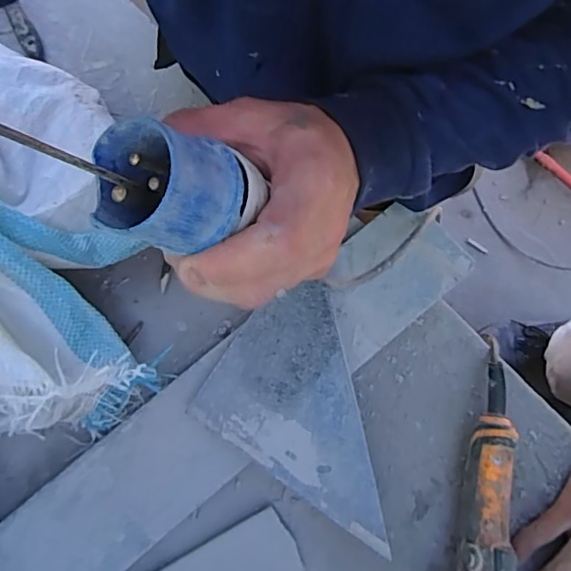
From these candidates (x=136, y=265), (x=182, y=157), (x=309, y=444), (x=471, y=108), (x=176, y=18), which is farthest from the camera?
(x=136, y=265)

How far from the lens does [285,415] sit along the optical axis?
0.446 meters

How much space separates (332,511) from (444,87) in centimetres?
32.7

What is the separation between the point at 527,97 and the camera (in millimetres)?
290

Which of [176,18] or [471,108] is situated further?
[176,18]

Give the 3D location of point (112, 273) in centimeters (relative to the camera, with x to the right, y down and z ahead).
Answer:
(-16.6, -1.4, 50.5)

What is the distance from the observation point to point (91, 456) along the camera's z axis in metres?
0.456

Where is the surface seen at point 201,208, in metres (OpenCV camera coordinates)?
(-0.031, -0.029, 0.189)

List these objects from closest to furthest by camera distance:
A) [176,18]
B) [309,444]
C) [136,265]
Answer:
1. [176,18]
2. [309,444]
3. [136,265]

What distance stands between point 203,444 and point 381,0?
36.5cm

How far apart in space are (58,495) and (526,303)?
3.605 ft

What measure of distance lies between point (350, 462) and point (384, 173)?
0.839ft

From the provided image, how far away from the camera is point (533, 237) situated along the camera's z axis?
128.9 cm

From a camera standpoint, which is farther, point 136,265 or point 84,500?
point 136,265

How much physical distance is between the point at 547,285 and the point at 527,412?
0.878m

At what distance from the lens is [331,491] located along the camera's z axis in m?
0.435

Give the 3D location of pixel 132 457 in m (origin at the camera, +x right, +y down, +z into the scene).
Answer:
(-0.128, 0.142, 0.458)

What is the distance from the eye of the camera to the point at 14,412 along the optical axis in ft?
1.178

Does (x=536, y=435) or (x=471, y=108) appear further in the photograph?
(x=536, y=435)

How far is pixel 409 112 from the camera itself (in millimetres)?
272

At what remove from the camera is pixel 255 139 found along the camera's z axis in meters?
0.234

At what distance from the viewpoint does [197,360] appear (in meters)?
0.493

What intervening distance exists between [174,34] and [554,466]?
0.474 m
